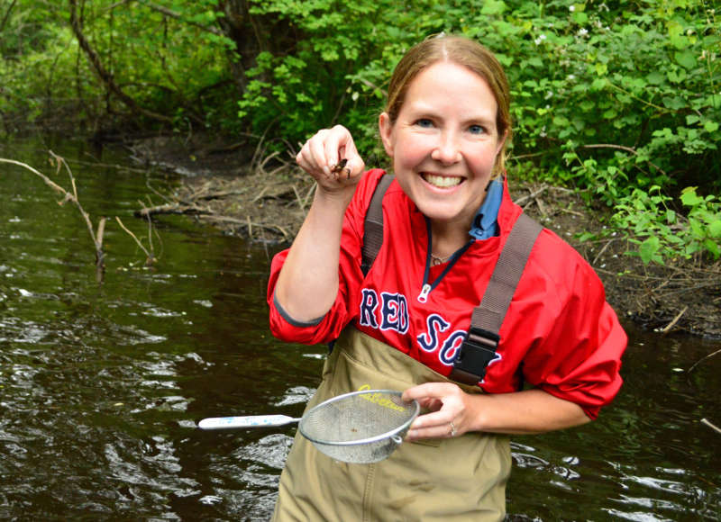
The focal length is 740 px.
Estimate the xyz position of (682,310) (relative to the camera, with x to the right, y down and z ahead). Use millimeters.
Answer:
(2452, 381, 5637)

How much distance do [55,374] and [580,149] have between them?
18.0 ft

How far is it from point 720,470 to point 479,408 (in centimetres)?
244

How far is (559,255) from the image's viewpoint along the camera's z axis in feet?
6.59

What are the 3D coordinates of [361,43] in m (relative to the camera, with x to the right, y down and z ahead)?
(0.02, -3.23, 11.00)

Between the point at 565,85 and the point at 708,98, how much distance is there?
5.14 ft

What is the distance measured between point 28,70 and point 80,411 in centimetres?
1566

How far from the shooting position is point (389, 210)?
86.0 inches

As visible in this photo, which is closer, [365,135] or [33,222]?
[33,222]

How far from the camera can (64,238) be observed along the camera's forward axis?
7359 mm

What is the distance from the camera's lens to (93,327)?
509cm

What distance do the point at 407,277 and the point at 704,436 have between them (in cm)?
281

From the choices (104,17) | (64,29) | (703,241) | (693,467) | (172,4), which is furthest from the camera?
(64,29)

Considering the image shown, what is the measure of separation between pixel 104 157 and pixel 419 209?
1345 centimetres

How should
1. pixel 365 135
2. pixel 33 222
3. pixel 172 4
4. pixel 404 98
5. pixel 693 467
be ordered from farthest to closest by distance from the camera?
pixel 172 4, pixel 365 135, pixel 33 222, pixel 693 467, pixel 404 98

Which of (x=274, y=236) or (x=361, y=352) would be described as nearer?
(x=361, y=352)

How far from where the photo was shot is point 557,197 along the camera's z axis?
7.58m

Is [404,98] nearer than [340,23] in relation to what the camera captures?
Yes

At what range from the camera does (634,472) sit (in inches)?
147

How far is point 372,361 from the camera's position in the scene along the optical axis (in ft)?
6.97

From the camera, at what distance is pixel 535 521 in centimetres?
332

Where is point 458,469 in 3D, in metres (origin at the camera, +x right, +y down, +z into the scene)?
(0.27, 0.57, 2.03)

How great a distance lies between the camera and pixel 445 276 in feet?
6.79
